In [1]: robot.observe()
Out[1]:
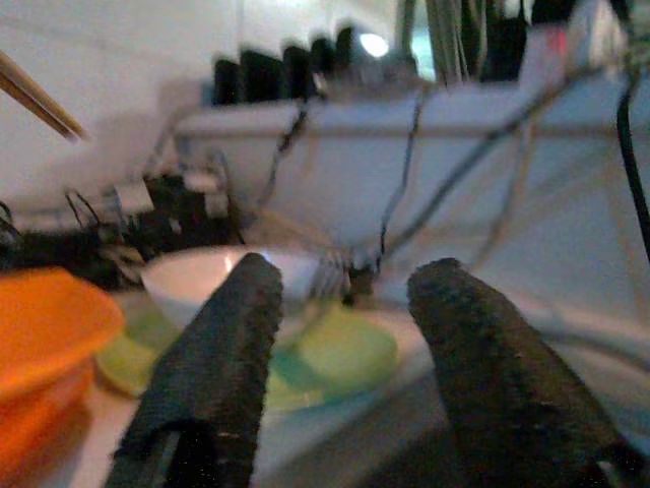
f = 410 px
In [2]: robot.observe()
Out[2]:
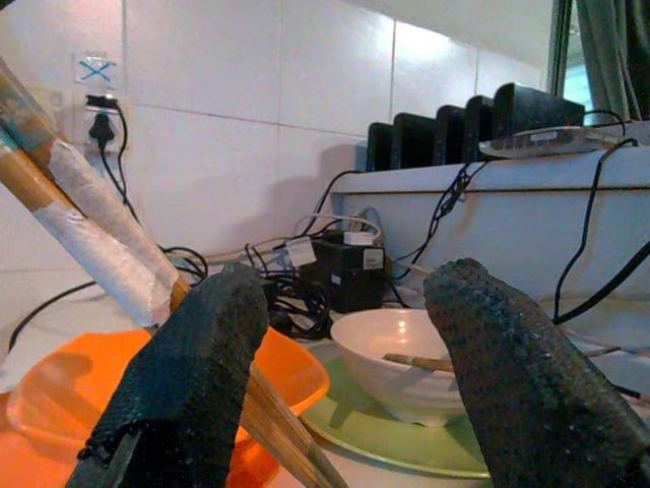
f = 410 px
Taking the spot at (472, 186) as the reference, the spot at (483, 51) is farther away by 45 cm.
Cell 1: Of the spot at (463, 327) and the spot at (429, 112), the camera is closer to the spot at (463, 327).
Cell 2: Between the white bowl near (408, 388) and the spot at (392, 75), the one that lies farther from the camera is the spot at (392, 75).
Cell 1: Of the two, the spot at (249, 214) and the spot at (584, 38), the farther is the spot at (249, 214).
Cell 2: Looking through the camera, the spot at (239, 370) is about 8 cm away.
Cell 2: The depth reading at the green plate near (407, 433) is 31 cm.
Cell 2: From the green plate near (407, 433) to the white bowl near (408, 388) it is 5 cm.
